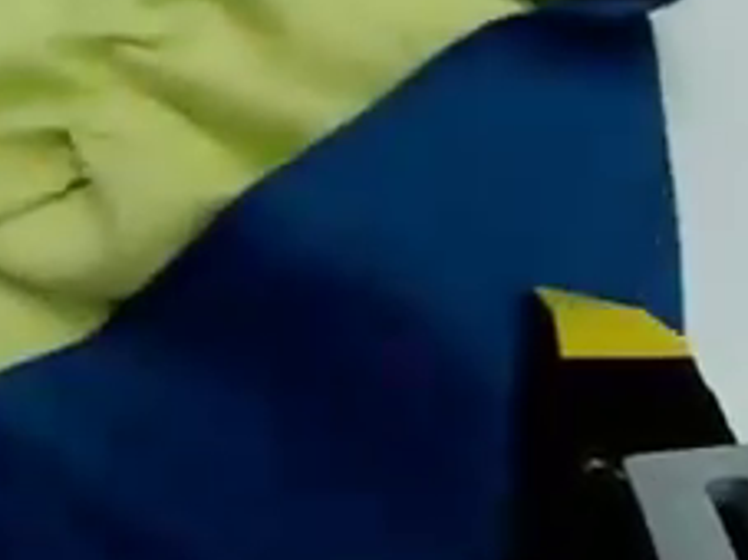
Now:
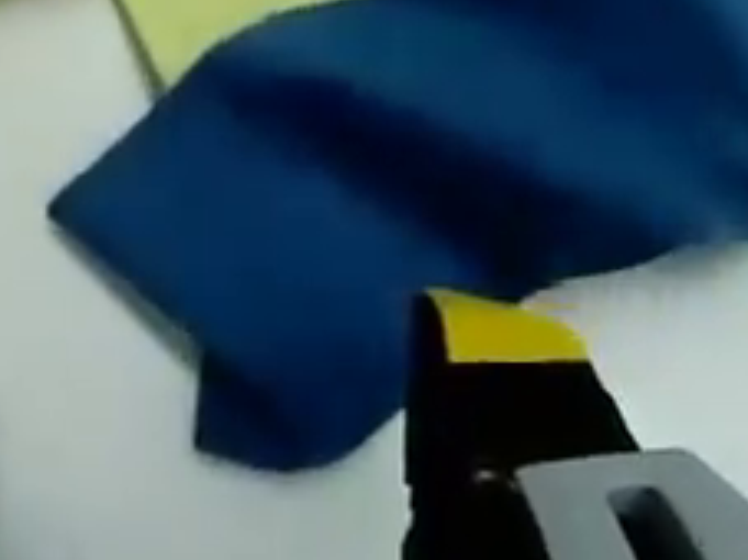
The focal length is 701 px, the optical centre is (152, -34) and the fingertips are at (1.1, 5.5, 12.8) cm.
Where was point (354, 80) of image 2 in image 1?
[65, 443]
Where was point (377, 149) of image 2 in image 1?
[87, 503]
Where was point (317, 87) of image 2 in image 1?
[32, 449]
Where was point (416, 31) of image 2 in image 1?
[127, 389]
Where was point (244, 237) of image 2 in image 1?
out of view
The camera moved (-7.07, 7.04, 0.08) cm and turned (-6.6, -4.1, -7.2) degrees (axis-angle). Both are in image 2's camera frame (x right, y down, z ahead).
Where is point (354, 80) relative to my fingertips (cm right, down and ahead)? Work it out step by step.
Same point in image 1: (65, 443)
Lens distortion: too large to triangulate
Depth by eye ≈ 15.0 cm
Right of the camera ≈ 4.5 cm
Down from the camera ≈ 2.5 cm
Offset = (right, down, depth) - fingertips = (4.5, 2.5, 15.0) - (1.1, 5.5, 12.8) = (3.4, -3.0, 2.2) cm
Between the fingers? no
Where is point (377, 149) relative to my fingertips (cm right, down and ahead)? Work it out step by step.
Same point in image 1: (87, 503)
Lens distortion: too large to triangulate
Depth by eye ≈ 14.3 cm
Right of the camera ≈ 4.9 cm
Down from the camera ≈ 4.0 cm
Offset = (right, down, depth) - fingertips = (4.9, 4.0, 14.3) - (1.1, 5.5, 12.8) = (3.8, -1.5, 1.5) cm
Between the fingers? no
